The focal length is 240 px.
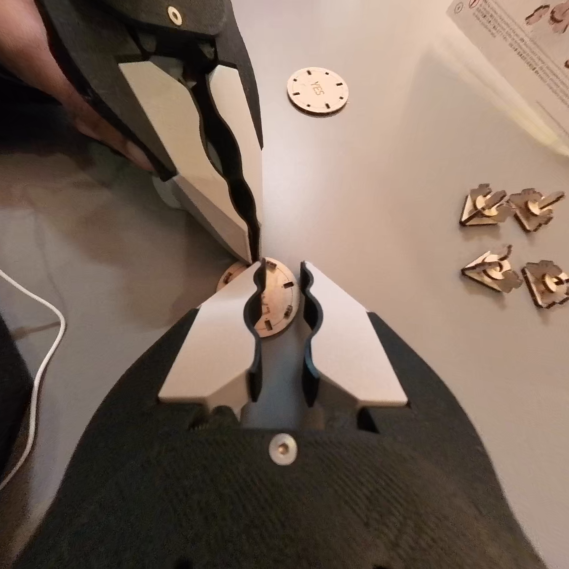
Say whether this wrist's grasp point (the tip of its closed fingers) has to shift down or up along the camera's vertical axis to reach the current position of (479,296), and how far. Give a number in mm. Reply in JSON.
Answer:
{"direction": "down", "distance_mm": 22}

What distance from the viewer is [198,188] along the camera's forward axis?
11.4 cm

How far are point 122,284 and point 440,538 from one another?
0.175 m

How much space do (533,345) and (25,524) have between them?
29.8 centimetres

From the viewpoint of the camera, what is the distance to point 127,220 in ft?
0.536

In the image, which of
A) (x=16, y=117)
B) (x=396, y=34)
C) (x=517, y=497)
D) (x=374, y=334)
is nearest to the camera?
(x=374, y=334)

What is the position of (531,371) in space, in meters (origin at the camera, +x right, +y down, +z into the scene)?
(0.155, 0.055, 0.150)

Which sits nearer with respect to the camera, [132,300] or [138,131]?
[138,131]

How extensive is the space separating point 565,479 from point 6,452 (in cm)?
29.7

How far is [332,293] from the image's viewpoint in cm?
10.4

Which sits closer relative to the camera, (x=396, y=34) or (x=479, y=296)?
(x=479, y=296)

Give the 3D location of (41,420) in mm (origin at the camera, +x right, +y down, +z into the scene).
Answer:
(-130, 73, 127)

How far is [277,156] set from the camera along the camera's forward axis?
0.187m

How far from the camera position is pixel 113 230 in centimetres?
16.1

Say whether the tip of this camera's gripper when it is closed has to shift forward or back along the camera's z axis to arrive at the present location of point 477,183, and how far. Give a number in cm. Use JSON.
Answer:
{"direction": "forward", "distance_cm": 3.8}

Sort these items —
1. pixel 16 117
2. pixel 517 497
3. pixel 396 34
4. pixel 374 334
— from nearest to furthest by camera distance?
pixel 374 334 < pixel 517 497 < pixel 16 117 < pixel 396 34

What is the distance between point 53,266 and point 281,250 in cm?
14.5

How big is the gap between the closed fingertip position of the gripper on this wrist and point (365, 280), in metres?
0.057

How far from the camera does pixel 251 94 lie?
0.440ft

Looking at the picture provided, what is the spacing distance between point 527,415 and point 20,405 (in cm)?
28.3

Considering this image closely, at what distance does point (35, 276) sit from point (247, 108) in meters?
0.164

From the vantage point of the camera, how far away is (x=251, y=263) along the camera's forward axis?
0.153m

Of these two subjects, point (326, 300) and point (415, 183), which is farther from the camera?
point (415, 183)

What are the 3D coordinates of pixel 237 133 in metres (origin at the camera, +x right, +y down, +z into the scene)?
(-0.025, -0.081, 0.128)

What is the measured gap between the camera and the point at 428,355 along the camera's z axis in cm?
14.9

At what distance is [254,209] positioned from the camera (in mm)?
138

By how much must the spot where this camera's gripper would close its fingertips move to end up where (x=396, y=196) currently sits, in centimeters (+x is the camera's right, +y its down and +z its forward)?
(8.5, -5.3, 3.0)
